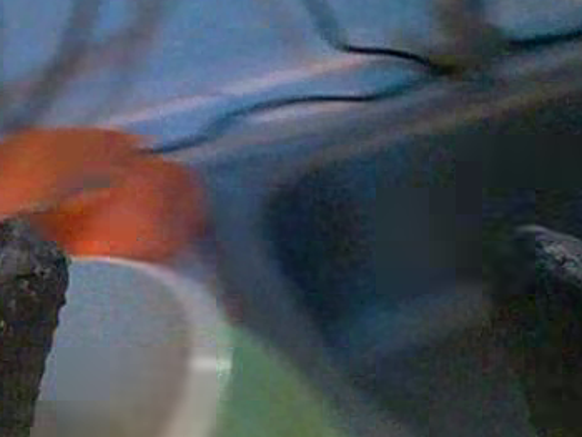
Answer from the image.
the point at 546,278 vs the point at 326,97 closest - The point at 546,278.
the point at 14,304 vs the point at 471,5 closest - The point at 14,304.
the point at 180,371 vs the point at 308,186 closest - The point at 180,371.
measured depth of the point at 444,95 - 54.0 centimetres.
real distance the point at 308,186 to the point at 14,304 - 39.8 centimetres.
